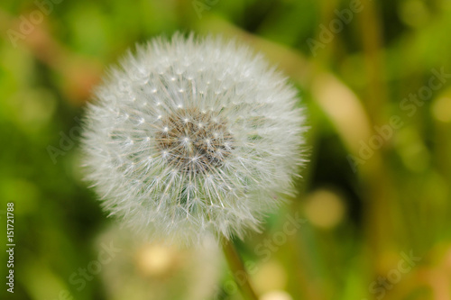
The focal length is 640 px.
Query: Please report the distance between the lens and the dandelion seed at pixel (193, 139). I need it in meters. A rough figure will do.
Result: 0.13
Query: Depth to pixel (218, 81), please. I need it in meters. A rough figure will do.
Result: 0.13
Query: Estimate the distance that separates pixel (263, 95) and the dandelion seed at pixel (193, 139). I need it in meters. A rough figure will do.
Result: 0.02
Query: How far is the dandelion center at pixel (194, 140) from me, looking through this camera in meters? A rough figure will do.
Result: 0.13
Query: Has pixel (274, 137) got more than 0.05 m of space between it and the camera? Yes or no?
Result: Yes.
